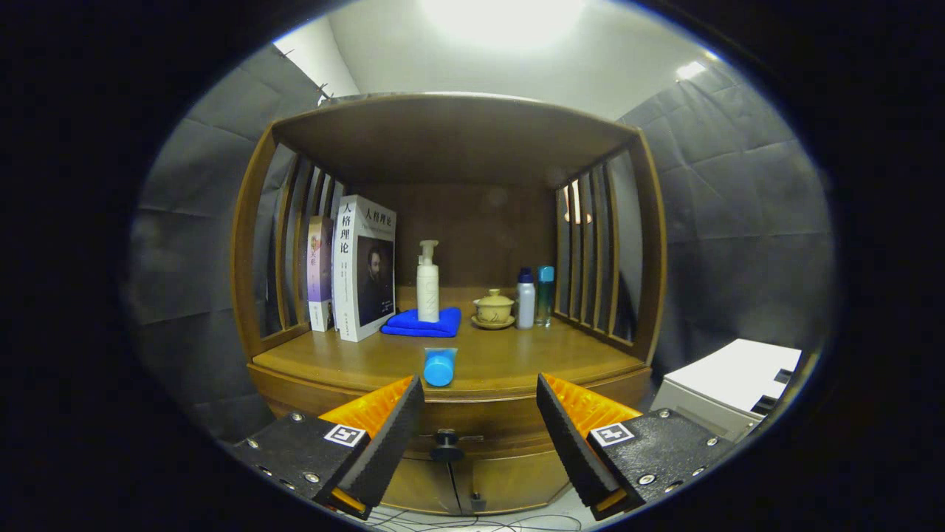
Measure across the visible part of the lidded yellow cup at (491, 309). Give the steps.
Actual span: about 7.2 cm
Opposite edges: (475, 309), (511, 309)
Apparent span = 511 - 475 = 36 px
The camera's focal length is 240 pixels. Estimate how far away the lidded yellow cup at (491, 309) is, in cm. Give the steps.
Distance = focal length * actual span / apparent span = 240 * 7.2 / 36 = 48.0 cm
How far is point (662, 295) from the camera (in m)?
0.249
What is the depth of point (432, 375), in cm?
23.7
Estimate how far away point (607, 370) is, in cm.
26.3
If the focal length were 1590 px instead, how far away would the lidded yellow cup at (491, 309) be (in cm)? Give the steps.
Distance = focal length * actual span / apparent span = 1590 * 7.2 / 36 = 318.0 cm
